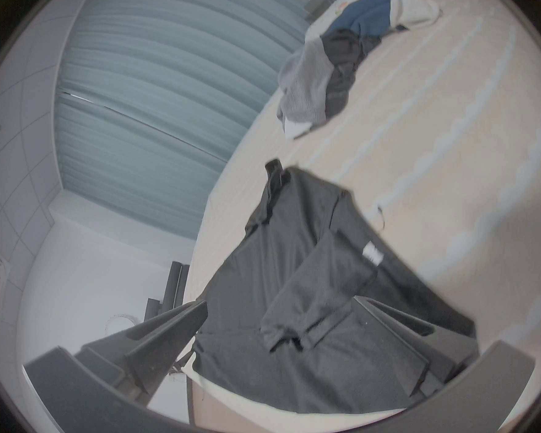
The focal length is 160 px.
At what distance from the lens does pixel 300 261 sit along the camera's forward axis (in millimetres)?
190

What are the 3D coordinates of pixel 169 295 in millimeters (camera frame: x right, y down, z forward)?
(-1387, 1061, 1795)

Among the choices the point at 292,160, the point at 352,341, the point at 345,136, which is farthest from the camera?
the point at 292,160

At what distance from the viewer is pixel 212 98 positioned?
1.18 meters

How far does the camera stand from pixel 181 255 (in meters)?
2.25

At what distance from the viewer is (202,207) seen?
2.06 m

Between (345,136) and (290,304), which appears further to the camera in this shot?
(345,136)

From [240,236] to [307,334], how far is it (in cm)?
30.9

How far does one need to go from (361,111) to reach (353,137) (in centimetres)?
5.6

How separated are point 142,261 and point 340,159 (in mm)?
2708

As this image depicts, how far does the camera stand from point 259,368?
0.16 meters

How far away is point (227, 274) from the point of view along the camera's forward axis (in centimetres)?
38.0

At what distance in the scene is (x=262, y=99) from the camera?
1.23m

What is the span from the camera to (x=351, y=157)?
188mm

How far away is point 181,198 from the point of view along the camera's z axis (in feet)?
6.23

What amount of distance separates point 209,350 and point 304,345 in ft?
1.12

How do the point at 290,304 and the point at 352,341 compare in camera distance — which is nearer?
the point at 352,341

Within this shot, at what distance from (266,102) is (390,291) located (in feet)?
5.19

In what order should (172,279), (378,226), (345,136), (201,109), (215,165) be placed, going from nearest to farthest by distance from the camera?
(378,226) → (345,136) → (201,109) → (215,165) → (172,279)

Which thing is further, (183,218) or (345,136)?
(183,218)

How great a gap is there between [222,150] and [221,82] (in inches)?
25.81

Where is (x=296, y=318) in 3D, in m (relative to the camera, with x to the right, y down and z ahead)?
(0.028, 0.113, 0.155)

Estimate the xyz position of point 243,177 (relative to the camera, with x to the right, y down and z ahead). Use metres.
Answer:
(-0.111, -0.160, 0.634)
